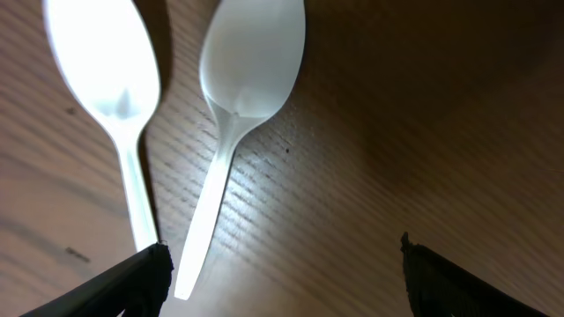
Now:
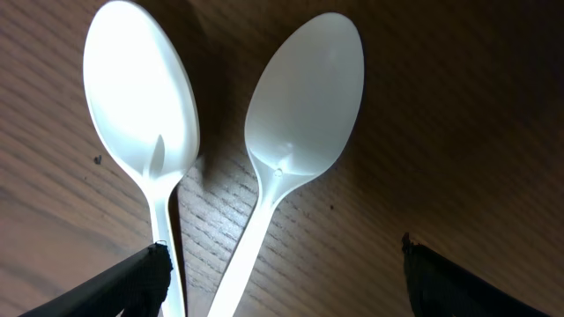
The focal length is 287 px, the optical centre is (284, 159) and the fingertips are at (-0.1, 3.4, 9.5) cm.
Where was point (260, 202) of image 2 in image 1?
[218, 151]
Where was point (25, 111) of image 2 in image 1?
[1, 64]
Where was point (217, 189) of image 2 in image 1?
[181, 136]
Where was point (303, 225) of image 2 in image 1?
[262, 169]
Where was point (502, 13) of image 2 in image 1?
out of view
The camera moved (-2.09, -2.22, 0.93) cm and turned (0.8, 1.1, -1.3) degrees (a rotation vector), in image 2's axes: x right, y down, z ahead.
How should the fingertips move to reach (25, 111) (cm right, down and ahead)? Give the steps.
Match in image 1: (1, 64)
Lens distortion: small
With the camera's turn undone = (1, 64) rotated by (-0.8, -1.1, 1.3) degrees = (-6, 60)
Disparity in y = 60 − 111 = -51 px
Pixels from centre = 60 − 159 = -99 px
Depth = (focal length × move down − pixels from centre × move ahead) / disparity = (287 × (-2.22) − (-99) × 0.93) / (-51) = (-637.14 − (-92.07)) / (-51) = -545.07 / (-51) = 10.7 cm
Right of the camera = (x − centre x) × depth / focal length = (25 − 284) × 10.7 / 287 = -9.7 cm
Down from the camera = (y − centre y) × depth / focal length = (111 − 159) × 10.7 / 287 = -1.8 cm
Offset = (right, down, depth) − fingertips = (-9.7, -1.8, 10.7) − (-0.1, 3.4, 9.5) = (-9.6, -5.2, 1.2) cm
Between the fingers? no
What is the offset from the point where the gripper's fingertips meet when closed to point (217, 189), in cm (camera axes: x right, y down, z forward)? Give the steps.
Match in image 1: (181, 136)
Lens distortion: small
With the camera's turn undone = (181, 136) rotated by (-0.8, -1.1, 1.3) degrees = (175, 137)
Disparity in y = 137 − 189 = -52 px
Pixels from centre = 137 − 159 = -22 px
Depth = (focal length × move down − pixels from centre × move ahead) / disparity = (287 × (-2.22) − (-22) × 0.93) / (-52) = (-637.14 − (-20.46)) / (-52) = -616.68 / (-52) = 11.9 cm
Right of the camera = (x − centre x) × depth / focal length = (217 − 284) × 11.9 / 287 = -2.8 cm
Down from the camera = (y − centre y) × depth / focal length = (189 − 159) × 11.9 / 287 = 1.2 cm
Offset = (right, down, depth) − fingertips = (-2.8, 1.2, 11.9) − (-0.1, 3.4, 9.5) = (-2.7, -2.2, 2.4) cm
Between the fingers? no
